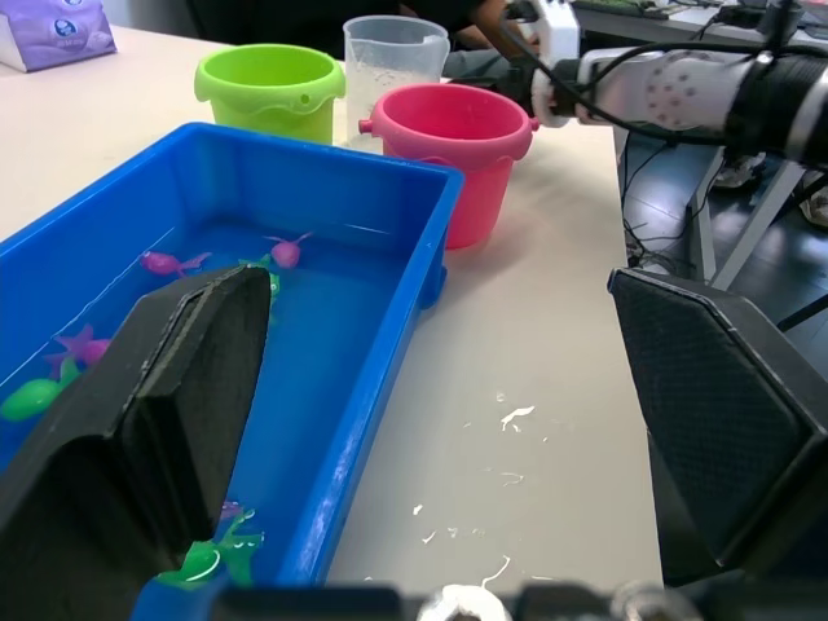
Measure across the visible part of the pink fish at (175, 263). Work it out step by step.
Real span ≈ 3.6 cm
Endpoints: (140, 263), (199, 264)
Span in the image = √((199 - 140)² + (264 - 263)²) = 59 px
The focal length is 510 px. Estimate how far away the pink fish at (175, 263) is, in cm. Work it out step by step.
Distance = focal length · real span / span in the image = 510 · 3.6 / 59 = 31.1 cm
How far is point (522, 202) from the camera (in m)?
0.43
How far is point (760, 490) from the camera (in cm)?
6.1
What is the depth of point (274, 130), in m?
0.37
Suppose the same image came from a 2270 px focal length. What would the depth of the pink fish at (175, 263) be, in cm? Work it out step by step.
Distance = focal length · real span / span in the image = 2270 · 3.6 / 59 = 138.5 cm
